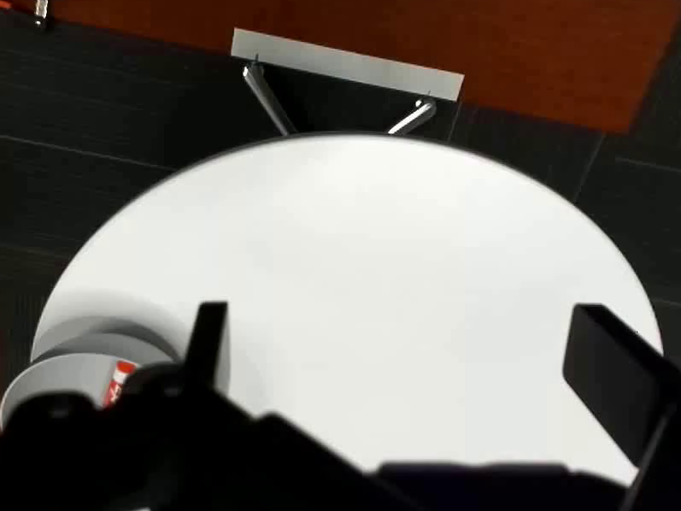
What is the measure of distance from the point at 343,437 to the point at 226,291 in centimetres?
20.2

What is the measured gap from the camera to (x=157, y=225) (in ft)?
1.604

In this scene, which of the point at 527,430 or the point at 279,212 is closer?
the point at 279,212

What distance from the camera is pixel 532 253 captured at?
53.9 centimetres

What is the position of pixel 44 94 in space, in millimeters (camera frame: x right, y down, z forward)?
(-561, -307, 1144)

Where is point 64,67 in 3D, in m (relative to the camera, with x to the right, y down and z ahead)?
(-0.513, -0.351, 1.123)

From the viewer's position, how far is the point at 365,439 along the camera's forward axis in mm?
627

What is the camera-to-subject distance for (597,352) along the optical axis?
15.0cm

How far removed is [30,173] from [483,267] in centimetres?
101.7

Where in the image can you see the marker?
[118,379]

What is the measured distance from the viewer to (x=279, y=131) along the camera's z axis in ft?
3.720

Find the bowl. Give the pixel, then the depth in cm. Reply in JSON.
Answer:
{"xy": [59, 373], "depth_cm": 55.3}

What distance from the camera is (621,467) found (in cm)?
65.7

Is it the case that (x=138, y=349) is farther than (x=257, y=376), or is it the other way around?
(x=257, y=376)

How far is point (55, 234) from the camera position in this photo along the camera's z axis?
50.28 inches

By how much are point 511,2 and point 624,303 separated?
698 millimetres

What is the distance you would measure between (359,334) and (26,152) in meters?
0.936

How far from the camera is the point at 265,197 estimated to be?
19.40 inches

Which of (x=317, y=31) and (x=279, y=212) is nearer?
(x=279, y=212)
